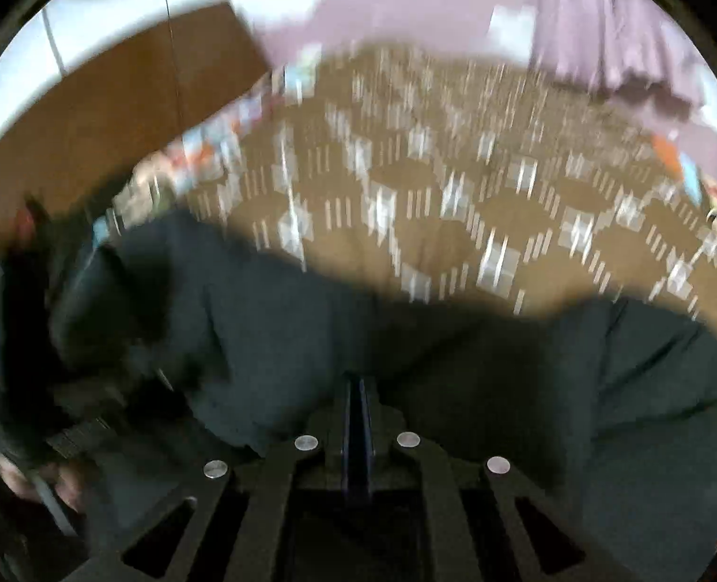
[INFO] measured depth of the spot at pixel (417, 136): 24.7 cm
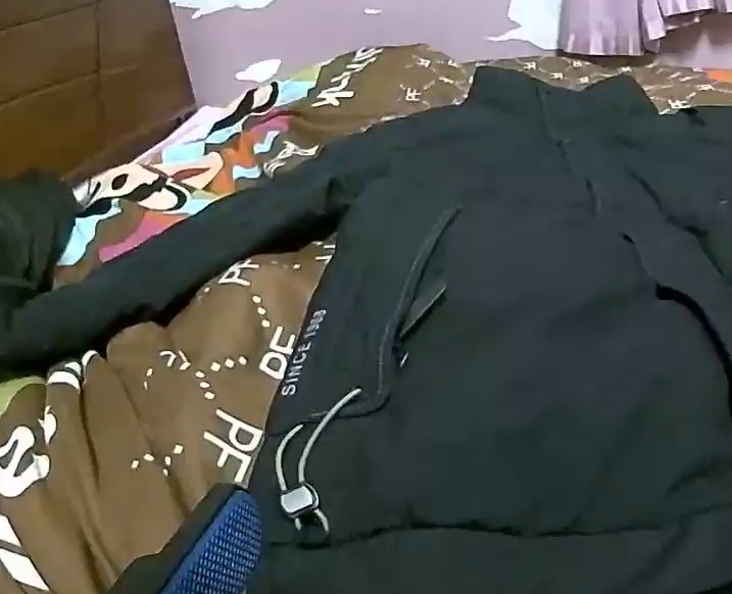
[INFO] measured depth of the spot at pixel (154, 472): 30.7 cm
